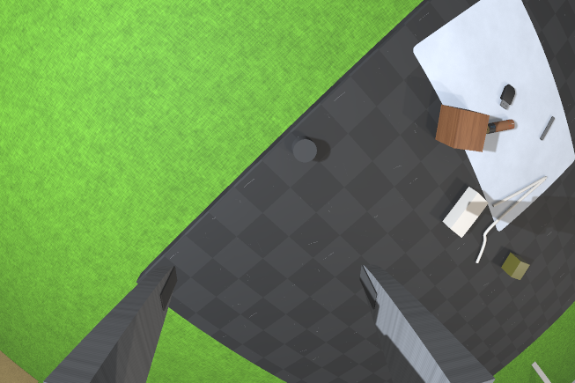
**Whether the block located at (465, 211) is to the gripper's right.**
Yes.

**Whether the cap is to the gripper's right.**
Yes.

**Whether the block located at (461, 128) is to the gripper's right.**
Yes.

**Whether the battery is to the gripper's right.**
Yes.

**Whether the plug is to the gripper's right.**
Yes.

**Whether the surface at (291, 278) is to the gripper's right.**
Yes.

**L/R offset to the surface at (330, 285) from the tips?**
Right: 9.2 centimetres.

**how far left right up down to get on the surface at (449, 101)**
Right: 23.6 centimetres / up: 7.1 centimetres.

